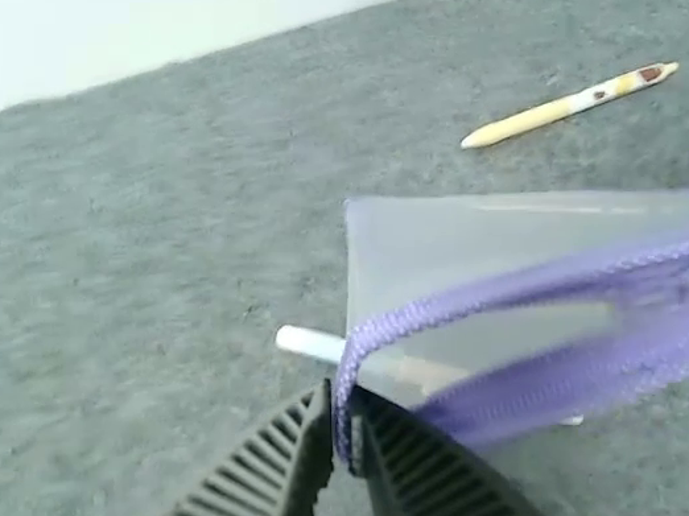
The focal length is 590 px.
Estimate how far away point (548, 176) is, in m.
0.333
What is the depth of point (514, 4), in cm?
42.1
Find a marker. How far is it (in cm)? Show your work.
Location: (634, 81)
Opposite edges: (461, 145), (677, 65)
Size in the image = √((677 - 461)² + (145 - 65)²) = 230 px
Actual size ≈ 14.6 cm
Distance from the camera = focal length × actual size / size in the image = 590 × 14.6 / 230 = 37.5 cm
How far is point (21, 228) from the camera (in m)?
0.347
